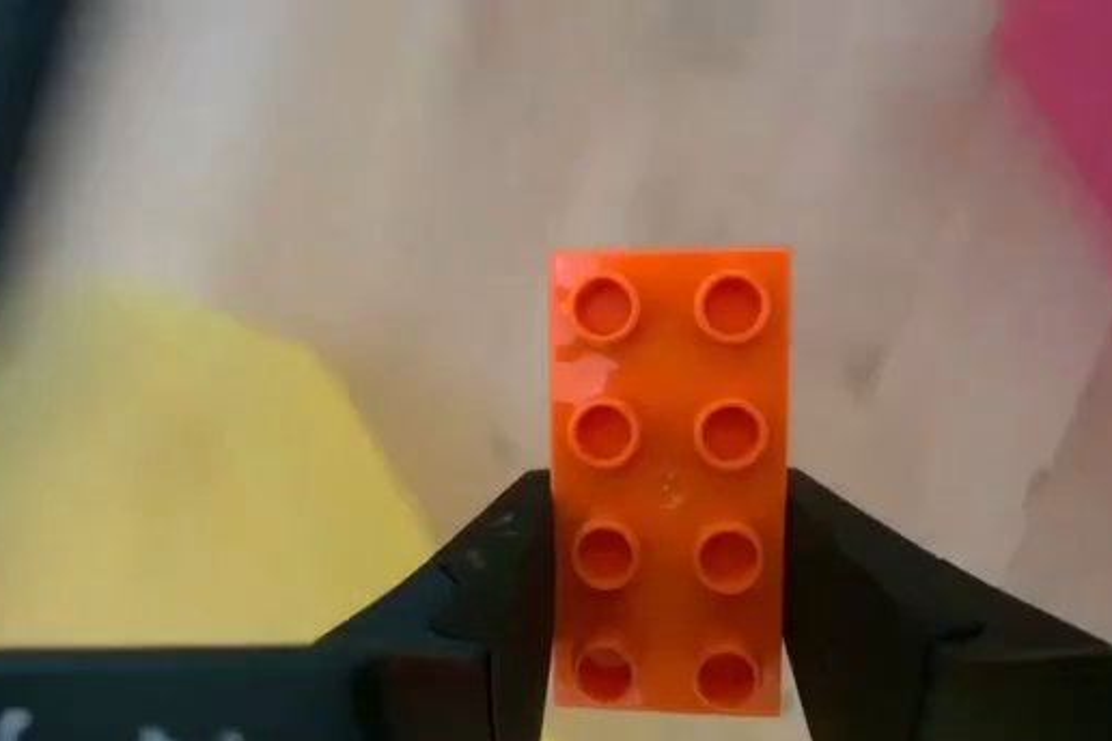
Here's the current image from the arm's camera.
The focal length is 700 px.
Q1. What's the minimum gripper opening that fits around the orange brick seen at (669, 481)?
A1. 3.1cm.

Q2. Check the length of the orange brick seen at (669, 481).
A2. 6.3cm.

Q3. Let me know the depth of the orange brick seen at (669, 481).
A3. 9.3cm.

